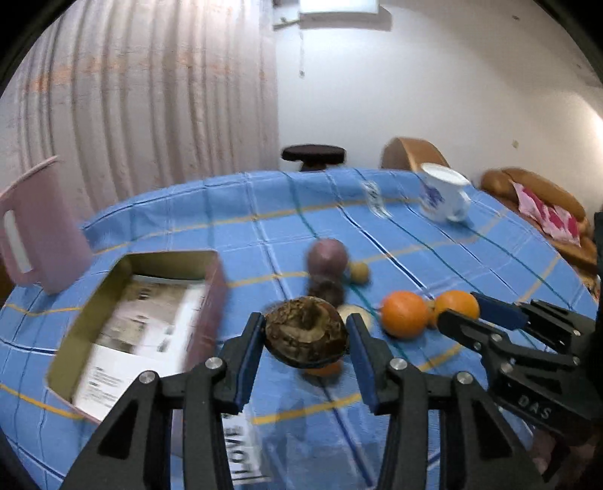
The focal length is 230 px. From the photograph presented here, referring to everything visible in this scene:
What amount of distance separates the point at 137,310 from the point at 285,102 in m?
2.626

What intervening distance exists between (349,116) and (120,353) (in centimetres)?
267.6

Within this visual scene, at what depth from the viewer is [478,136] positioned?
72.90 inches

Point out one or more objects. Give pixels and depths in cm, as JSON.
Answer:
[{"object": "brown wrinkled fruit", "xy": [305, 341], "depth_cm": 9.8}, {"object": "desk", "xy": [396, 241], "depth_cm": 33.2}]

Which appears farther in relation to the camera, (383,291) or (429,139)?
(429,139)

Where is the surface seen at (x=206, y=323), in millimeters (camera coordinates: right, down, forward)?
(-81, 53, 175)

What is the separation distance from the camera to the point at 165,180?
3.656 ft

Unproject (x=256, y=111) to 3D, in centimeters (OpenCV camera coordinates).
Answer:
(-45.0, -139.5, 182.7)

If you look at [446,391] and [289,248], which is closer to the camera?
[446,391]

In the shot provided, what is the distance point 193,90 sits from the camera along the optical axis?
3.426ft

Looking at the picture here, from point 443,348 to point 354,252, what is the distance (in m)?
0.173

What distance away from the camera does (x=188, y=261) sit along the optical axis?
240 mm

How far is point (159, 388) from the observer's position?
0.203 feet

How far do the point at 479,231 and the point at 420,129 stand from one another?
7.818 ft

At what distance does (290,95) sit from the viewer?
2080 mm

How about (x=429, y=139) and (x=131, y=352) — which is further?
(x=429, y=139)

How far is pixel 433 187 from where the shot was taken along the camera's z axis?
37.2 cm

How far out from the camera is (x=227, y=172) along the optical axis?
1.680 metres
